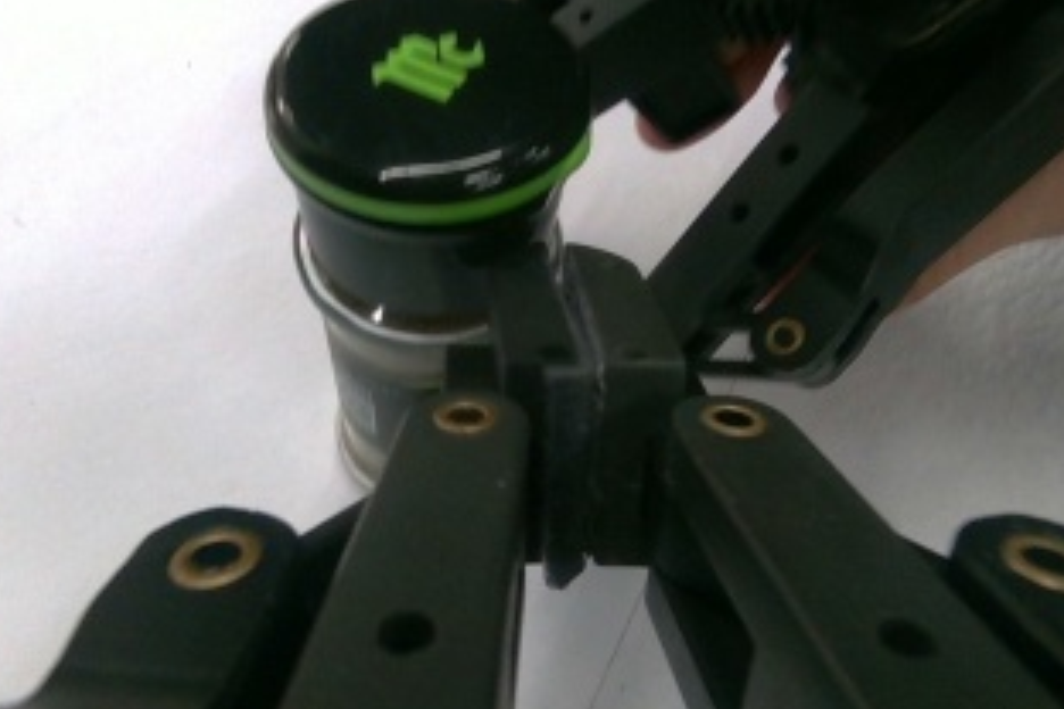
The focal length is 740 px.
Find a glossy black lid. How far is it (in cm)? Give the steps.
Location: (424, 103)
Opposite edges: (267, 105), (588, 105)
Size in pixels = 588 - 267 = 321 px
Real size ~ 3.8 cm
Distance from the camera = focal length * real size / size in pixels = 740 * 3.8 / 321 = 8.8 cm
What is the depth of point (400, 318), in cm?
10.5
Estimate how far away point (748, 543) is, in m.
0.063
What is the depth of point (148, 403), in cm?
18.0
